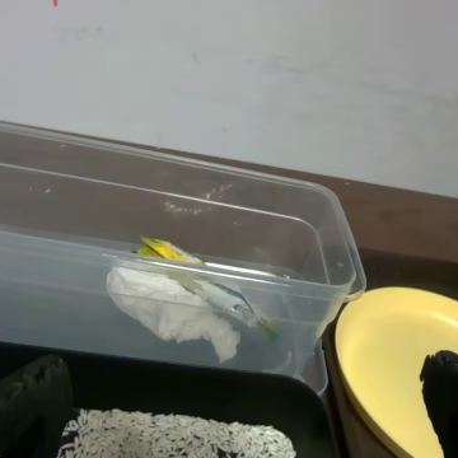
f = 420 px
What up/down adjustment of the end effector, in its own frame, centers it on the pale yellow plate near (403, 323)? down 6.5 inches
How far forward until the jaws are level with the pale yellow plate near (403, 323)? 8.8 inches
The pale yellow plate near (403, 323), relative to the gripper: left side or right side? right
